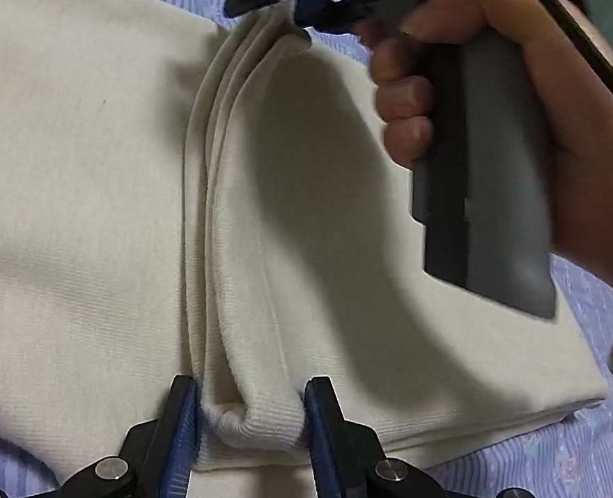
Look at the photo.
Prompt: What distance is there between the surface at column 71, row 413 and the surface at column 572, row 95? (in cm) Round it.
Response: approx 16cm

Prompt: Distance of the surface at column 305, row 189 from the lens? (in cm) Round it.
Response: 19cm, roughly.

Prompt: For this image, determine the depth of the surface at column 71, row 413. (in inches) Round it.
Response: Close to 4in.

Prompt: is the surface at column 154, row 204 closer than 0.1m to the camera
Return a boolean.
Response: False

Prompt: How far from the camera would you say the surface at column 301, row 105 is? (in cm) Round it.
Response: About 21cm from the camera.

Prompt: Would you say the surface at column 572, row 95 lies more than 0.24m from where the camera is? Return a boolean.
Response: False

